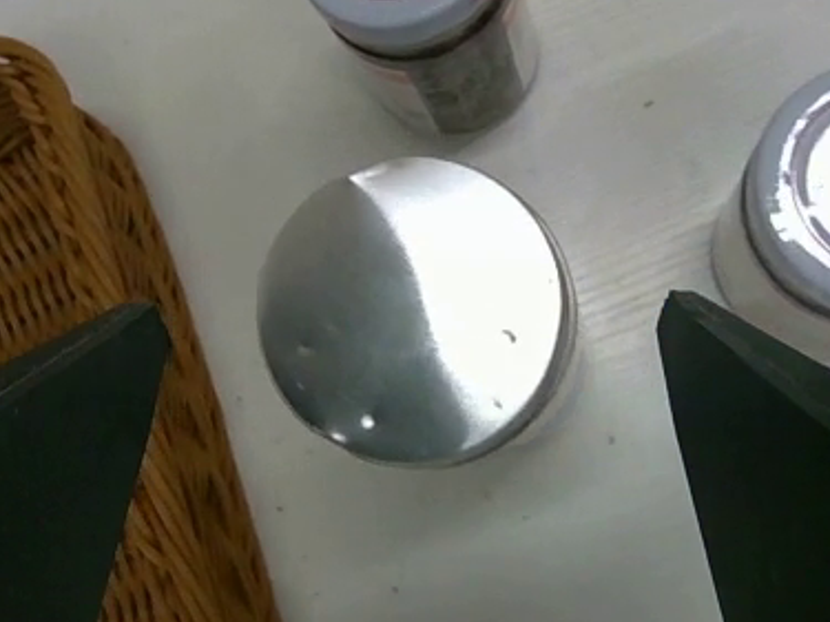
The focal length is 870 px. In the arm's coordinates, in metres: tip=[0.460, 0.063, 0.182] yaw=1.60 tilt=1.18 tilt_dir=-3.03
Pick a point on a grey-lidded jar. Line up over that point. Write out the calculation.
Grey-lidded jar: at (417, 306)
Where the gripper would land: (420, 325)
Gap right in the picture ≈ -0.001 m
Gap up in the picture ≈ 0.004 m
Picture right, in the arm's axes = (cos(yaw), sin(yaw)) = (cos(1.60), sin(1.60)) = (-0.029, 1.000)
Picture up, in the arm's axes = (-sin(yaw), cos(yaw)) = (-1.000, -0.029)
Move = gap right × picture right + gap up × picture up = -0.001 × (-0.029, 1.000) + 0.004 × (-1.000, -0.029) = (-0.004, -0.001) m
New position = tip + move = (0.460, 0.063) + (-0.004, -0.001) = (0.456, 0.062) m
Distance to move = √((-0.004)² + (-0.001)²) = 0.004 m
Lined up before the move (within 0.02 m)? 0.004 < 0.02, so yes
